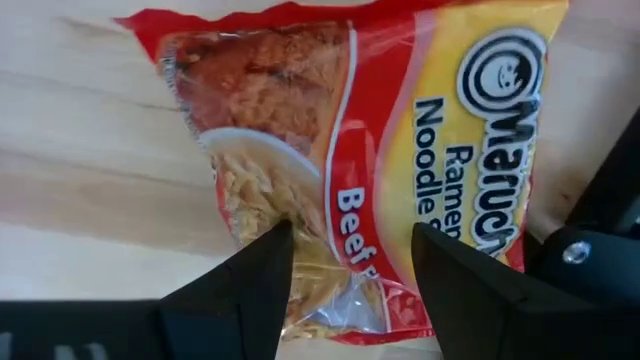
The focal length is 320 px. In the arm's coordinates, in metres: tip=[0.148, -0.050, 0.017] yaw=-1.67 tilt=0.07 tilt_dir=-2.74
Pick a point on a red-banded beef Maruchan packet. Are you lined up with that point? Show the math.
Red-banded beef Maruchan packet: at (401, 130)
Going straight down, the gripper lands at: (355, 236)
Offset right in the image ≈ 0.011 m
Offset up in the image ≈ 0.036 m
Image right, in the arm's axes = (cos(yaw), sin(yaw)) = (cos(-1.67), sin(-1.67)) = (-0.099, -0.995)
Image up, in the arm's axes = (-sin(yaw), cos(yaw)) = (0.995, -0.099)
Move = offset right · image right + offset up · image up = 0.011 · (-0.099, -0.995) + 0.036 · (0.995, -0.099) = (0.035, -0.015) m
New position = tip + move = (0.148, -0.050) + (0.035, -0.015) = (0.183, -0.065) m
Distance to move = √(0.035² + (-0.015)²) = 0.038 m
Lined up (within 0.02 m)? 0.038 ≥ 0.02, so no
